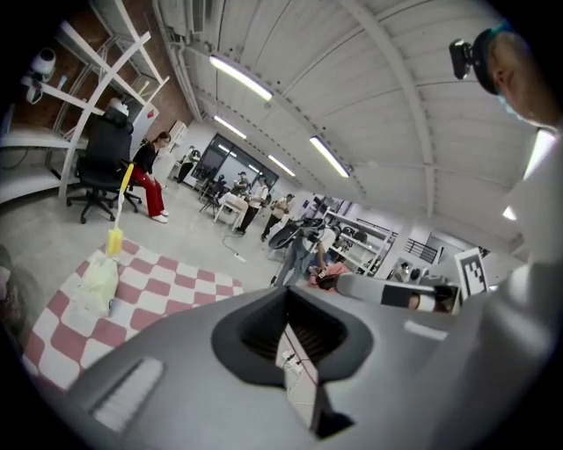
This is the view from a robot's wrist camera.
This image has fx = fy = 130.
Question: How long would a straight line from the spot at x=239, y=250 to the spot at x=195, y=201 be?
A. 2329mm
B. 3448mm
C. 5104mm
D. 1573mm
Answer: A

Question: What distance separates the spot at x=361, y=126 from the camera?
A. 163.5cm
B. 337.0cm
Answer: A

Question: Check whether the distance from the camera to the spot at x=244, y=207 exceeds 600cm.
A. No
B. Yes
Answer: A

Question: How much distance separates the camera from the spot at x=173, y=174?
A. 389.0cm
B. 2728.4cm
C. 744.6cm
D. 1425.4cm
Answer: A

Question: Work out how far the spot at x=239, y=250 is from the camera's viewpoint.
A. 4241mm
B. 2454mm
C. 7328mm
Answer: B

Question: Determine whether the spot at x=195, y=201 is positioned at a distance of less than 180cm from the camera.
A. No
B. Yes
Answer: A

